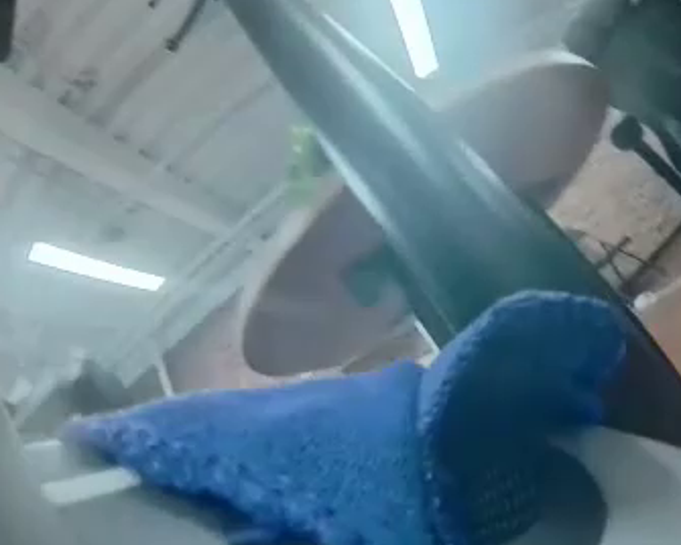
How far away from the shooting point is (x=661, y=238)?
6.097 feet

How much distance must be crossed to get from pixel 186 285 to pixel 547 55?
3.938 meters

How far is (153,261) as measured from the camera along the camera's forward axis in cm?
346.4

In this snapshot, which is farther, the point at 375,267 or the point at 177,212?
the point at 177,212

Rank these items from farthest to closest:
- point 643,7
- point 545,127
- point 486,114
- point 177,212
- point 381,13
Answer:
point 177,212 > point 381,13 > point 643,7 > point 545,127 > point 486,114

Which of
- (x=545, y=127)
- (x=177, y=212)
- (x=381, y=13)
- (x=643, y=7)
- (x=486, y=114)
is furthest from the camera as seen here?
(x=177, y=212)

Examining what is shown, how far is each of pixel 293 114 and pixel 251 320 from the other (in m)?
2.836

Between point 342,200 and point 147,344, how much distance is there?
4728mm

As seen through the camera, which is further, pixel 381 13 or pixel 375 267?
pixel 381 13

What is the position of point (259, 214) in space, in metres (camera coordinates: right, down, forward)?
(-0.845, -0.579, 3.177)

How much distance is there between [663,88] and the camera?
510mm

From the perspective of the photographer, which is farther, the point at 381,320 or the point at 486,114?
the point at 381,320

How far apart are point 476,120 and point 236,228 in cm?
315.6

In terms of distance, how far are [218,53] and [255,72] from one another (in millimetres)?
344

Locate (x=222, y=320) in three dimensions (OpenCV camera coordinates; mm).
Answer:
(-1390, 566, 3680)

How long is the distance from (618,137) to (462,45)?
122.24 inches

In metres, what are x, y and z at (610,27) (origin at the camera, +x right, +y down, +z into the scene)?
(0.990, -0.949, 0.653)

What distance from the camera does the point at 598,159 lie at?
2224mm

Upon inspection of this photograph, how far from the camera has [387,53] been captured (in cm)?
253.0

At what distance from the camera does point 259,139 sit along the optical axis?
285.9 cm

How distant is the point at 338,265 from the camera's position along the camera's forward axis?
425 mm

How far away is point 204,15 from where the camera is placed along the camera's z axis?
1.705 m

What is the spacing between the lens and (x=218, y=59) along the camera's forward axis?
6.693 feet
